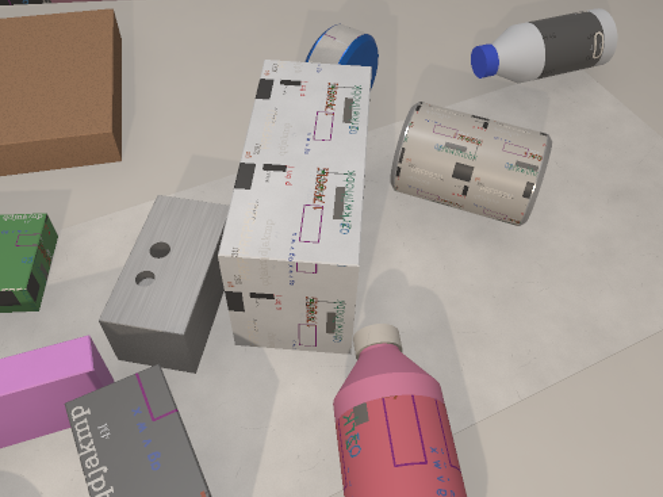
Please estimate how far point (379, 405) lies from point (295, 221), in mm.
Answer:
115
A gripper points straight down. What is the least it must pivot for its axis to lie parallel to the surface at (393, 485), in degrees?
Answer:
72
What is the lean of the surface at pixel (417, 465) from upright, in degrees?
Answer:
83
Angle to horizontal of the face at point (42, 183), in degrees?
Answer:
0
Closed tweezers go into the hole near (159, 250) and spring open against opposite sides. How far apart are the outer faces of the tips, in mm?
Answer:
14
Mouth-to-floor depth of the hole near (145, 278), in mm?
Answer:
9
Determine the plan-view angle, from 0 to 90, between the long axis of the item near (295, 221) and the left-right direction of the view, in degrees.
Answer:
86
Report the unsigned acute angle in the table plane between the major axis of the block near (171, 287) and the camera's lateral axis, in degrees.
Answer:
80
